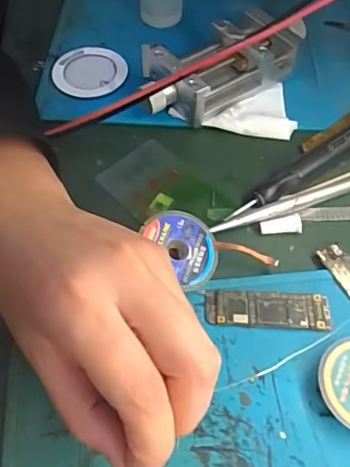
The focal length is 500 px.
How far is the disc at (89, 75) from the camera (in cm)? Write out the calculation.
Opposite edges: (51, 72), (128, 72)
Actual size ≈ 6.0 cm
Apparent size = 128 - 51 = 77 px
Depth = focal length * actual size / apparent size = 500 * 6.0 / 77 = 39.0 cm
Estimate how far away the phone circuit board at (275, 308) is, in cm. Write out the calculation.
Opposite edges: (203, 306), (330, 313)
Actual size ≈ 6.7 cm
Apparent size = sqrt((330 - 203)^2 + (313 - 306)^2) = 127 px
Depth = focal length * actual size / apparent size = 500 * 6.7 / 127 = 26.4 cm
